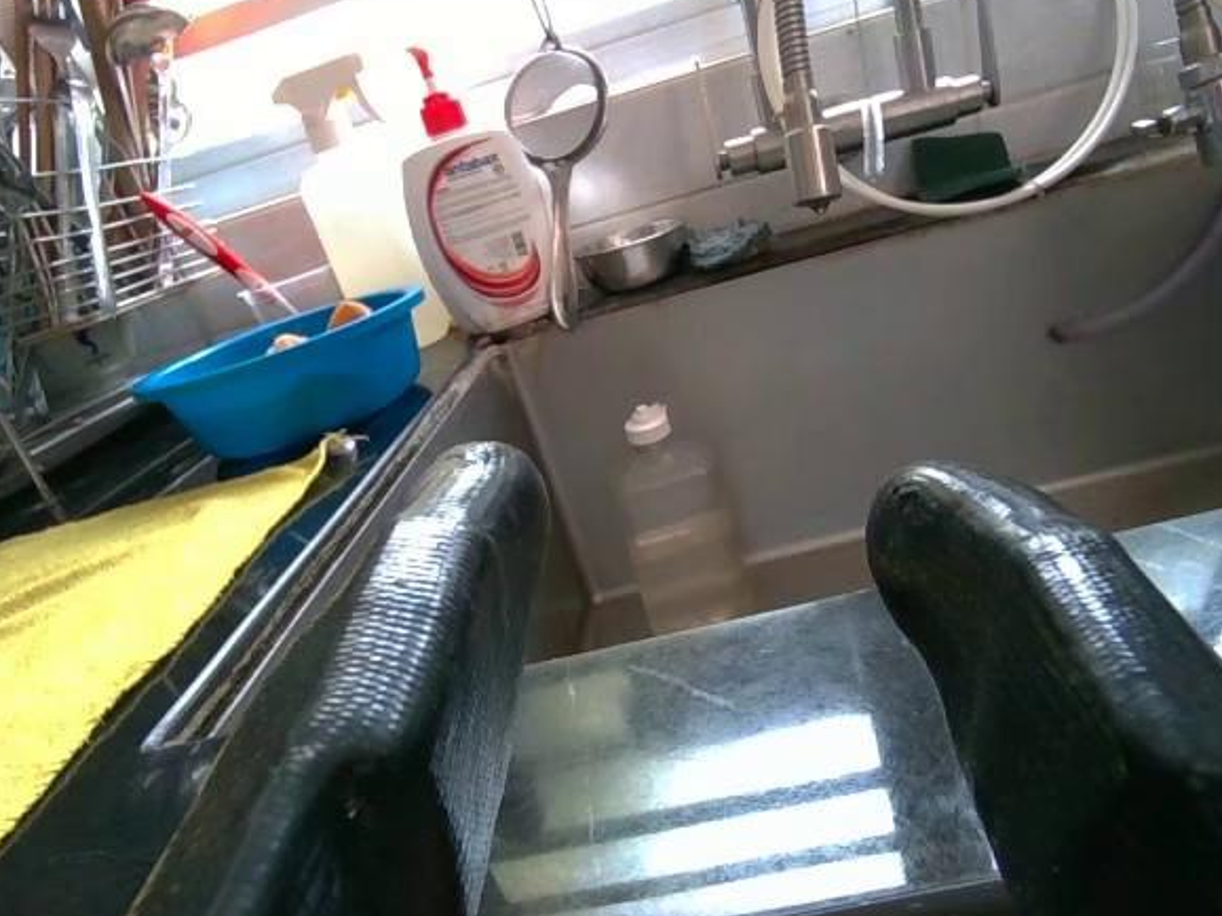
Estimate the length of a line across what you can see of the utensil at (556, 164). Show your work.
True size ≈ 19.0 cm
Edges: (556, 49), (556, 319)
Apparent size = 319 − 49 = 270 px
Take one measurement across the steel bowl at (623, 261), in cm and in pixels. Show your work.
True size ≈ 7.5 cm
Edges: (586, 274), (686, 241)
Apparent size = √((686 − 586)² + (274 − 241)²) = 105 px
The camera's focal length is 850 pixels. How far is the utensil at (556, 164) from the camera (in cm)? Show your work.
Depth = focal length × true size / apparent size = 850 × 19.0 / 270 = 59.8 cm
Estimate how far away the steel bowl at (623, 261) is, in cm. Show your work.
Depth = focal length × true size / apparent size = 850 × 7.5 / 105 = 60.7 cm
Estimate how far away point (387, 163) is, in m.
0.584
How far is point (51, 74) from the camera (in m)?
0.507
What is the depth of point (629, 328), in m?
0.601
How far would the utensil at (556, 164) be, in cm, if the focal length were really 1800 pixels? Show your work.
Depth = focal length × true size / apparent size = 1800 × 19.0 / 270 = 126.7 cm
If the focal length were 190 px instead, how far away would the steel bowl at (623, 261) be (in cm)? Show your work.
Depth = focal length × true size / apparent size = 190 × 7.5 / 105 = 13.6 cm
